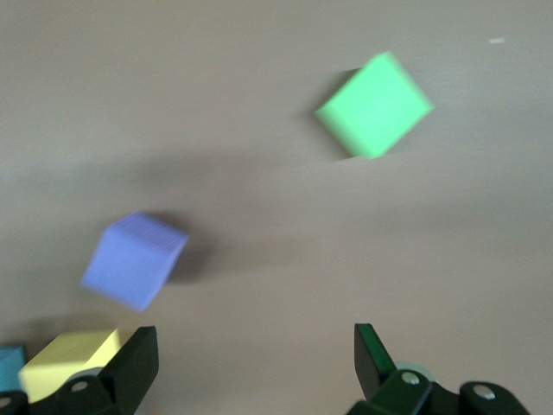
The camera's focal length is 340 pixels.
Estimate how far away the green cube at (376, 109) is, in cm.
28.6
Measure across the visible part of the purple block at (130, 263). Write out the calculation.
Actual span ≈ 8.7 cm
Opposite edges: (113, 299), (153, 218)
Apparent span = √((153 − 113)² + (299 − 218)²) = 90 px
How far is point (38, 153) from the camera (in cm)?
33.4
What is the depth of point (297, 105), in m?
0.33
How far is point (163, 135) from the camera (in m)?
0.33
